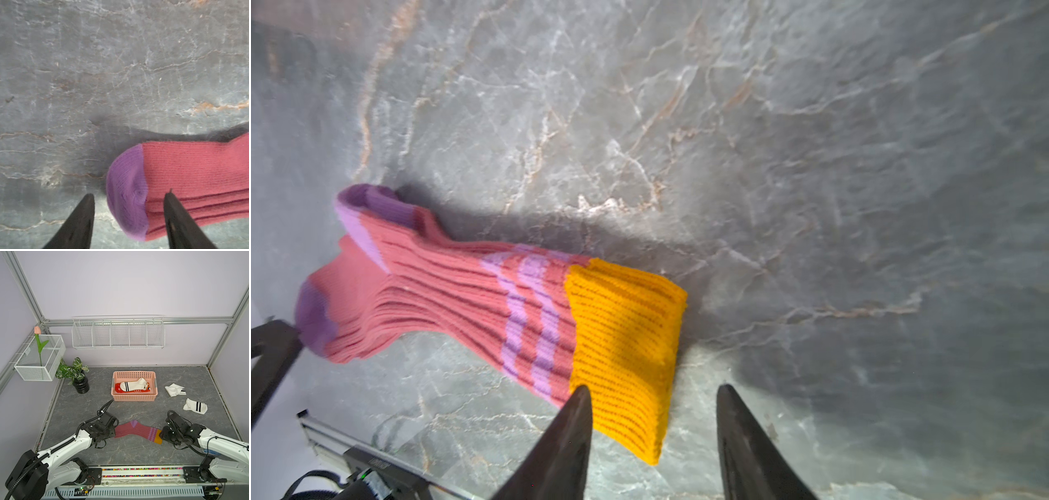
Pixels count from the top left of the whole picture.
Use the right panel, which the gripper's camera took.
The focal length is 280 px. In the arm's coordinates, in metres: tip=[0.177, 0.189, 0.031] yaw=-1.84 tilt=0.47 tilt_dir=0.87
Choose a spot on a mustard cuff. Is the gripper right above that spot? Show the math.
Mustard cuff: at (621, 336)
Spot straight below the gripper: (665, 382)
Offset right in the picture ≈ -0.017 m
Offset up in the picture ≈ 0.014 m
Picture right, in the arm's axes = (cos(yaw), sin(yaw)) = (cos(-1.84), sin(-1.84)) = (-0.266, -0.964)
Picture up, in the arm's axes = (-sin(yaw), cos(yaw)) = (0.964, -0.266)
Move = offset right · picture right + offset up · picture up = -0.017 · (-0.266, -0.964) + 0.014 · (0.964, -0.266) = (0.018, 0.013) m
Target = tip + move = (0.177, 0.189) + (0.018, 0.013) = (0.195, 0.202) m
Distance to move = √(0.018² + 0.013²) = 0.022 m
Lined up (within 0.02 m)? 0.022 ≥ 0.02, so no
